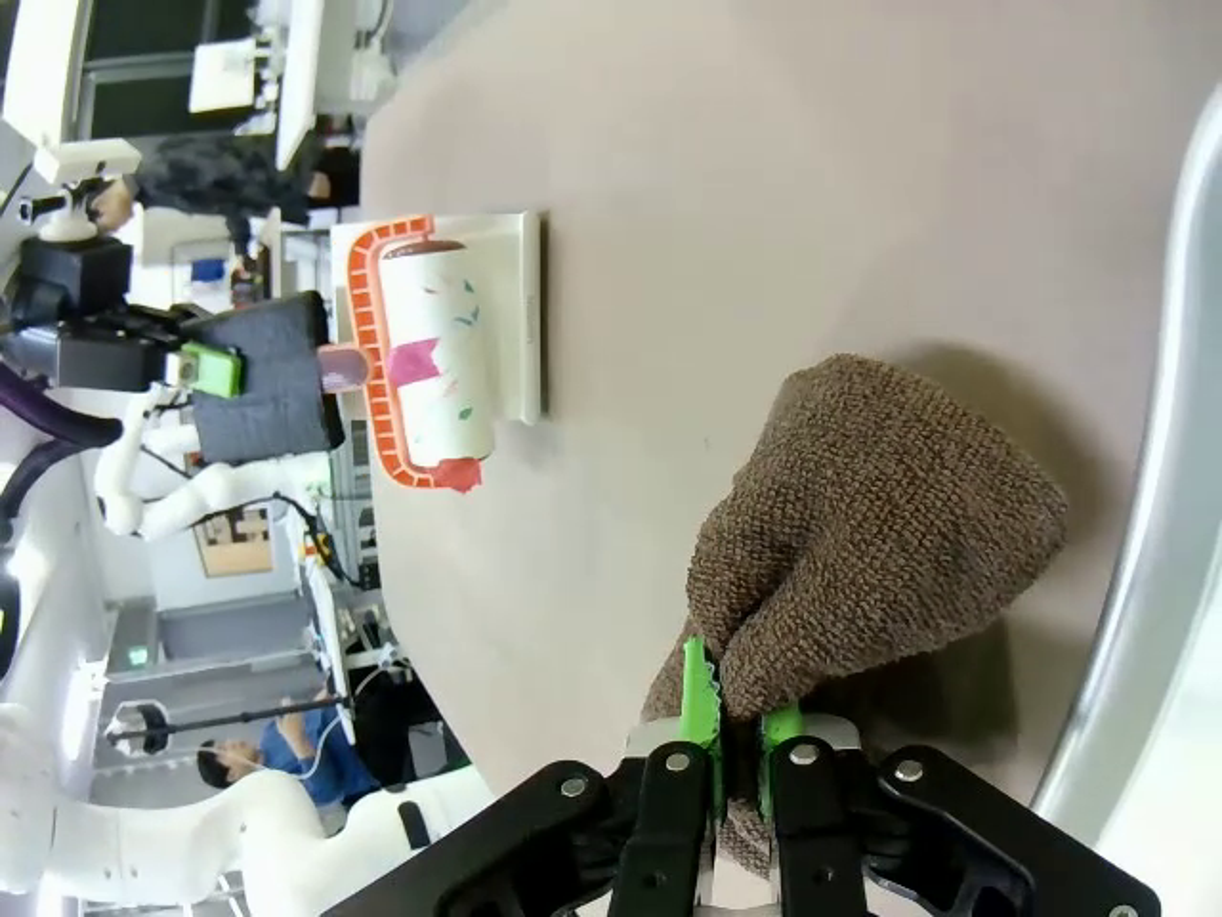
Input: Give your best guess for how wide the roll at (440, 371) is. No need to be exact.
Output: ~0.05 metres
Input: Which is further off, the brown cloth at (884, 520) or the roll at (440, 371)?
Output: The roll
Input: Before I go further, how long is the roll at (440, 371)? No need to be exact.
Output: ~0.10 metres
